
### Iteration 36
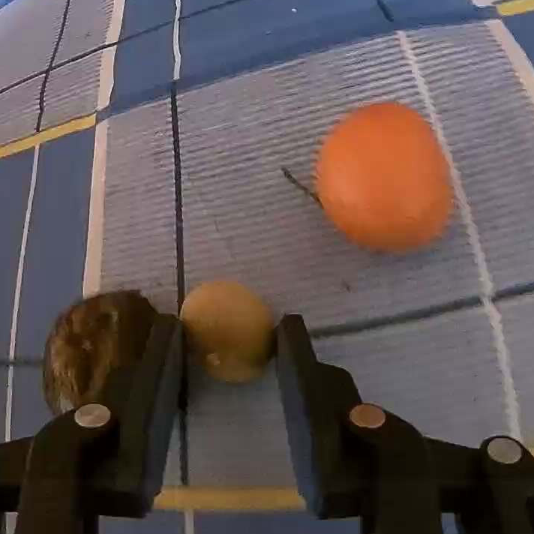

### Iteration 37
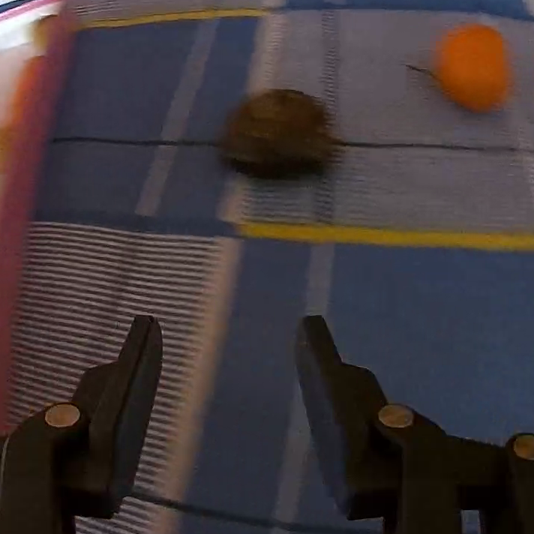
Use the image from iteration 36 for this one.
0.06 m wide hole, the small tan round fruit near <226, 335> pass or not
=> Yes.
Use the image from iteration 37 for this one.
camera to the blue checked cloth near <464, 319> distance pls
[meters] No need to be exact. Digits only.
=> 0.14
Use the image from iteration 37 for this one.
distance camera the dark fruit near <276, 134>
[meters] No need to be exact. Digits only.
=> 0.18
